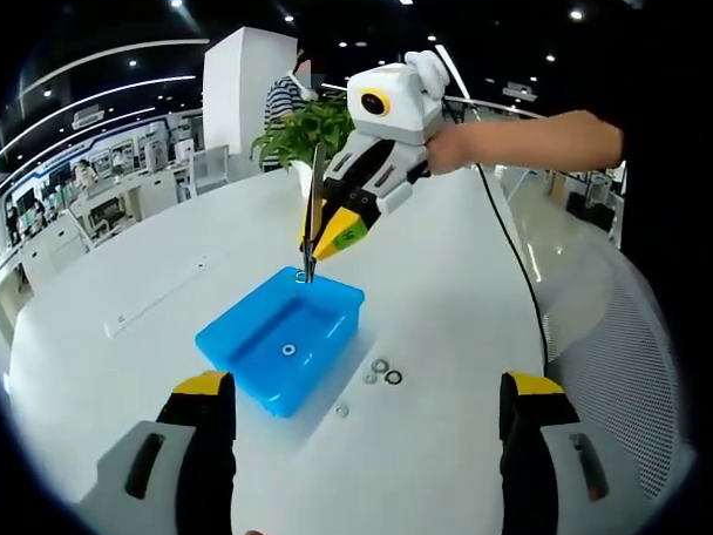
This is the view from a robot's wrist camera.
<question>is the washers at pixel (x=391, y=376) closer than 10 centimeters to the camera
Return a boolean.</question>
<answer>false</answer>
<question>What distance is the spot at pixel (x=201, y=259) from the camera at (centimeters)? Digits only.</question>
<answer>44.0</answer>
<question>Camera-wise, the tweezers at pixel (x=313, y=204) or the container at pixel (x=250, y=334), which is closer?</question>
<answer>tweezers</answer>
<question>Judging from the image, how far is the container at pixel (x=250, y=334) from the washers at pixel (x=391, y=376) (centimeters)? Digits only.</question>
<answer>17.5</answer>
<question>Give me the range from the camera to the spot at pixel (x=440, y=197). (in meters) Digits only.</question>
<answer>0.827</answer>
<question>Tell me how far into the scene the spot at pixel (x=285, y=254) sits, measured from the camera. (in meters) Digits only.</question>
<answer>0.463</answer>
